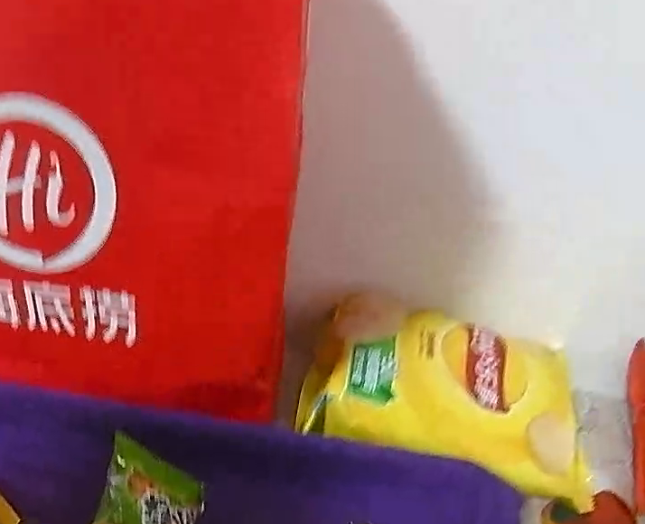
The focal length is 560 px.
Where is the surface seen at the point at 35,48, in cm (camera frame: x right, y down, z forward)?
(-9.9, -8.6, 17.9)

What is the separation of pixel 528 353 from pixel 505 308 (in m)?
0.037

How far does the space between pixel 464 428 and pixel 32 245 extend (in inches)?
9.37

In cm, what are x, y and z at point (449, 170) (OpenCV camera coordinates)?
(7.5, -5.5, 31.9)

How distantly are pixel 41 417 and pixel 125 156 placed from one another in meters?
0.157

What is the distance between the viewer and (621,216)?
1.076 feet

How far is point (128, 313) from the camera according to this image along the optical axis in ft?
0.792

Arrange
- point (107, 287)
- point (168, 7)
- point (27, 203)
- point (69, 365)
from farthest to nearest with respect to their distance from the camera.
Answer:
point (69, 365), point (107, 287), point (27, 203), point (168, 7)

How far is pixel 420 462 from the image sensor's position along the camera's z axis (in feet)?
0.879

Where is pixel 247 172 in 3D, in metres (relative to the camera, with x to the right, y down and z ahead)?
(-0.027, -0.034, 0.205)

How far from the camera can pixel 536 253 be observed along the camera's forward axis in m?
0.346

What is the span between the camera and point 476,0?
0.267 m

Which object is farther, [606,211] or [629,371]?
[629,371]

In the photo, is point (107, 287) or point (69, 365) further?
point (69, 365)

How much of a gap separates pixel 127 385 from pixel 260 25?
185 mm

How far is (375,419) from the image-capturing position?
0.282 meters

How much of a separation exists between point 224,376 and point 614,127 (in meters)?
0.269

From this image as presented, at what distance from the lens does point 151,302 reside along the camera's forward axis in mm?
238

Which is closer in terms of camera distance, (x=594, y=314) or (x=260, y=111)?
(x=260, y=111)

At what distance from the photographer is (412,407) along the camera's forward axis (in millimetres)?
290

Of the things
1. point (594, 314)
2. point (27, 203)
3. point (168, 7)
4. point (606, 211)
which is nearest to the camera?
point (168, 7)

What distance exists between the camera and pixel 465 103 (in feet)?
0.978

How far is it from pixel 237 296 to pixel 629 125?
0.839 ft
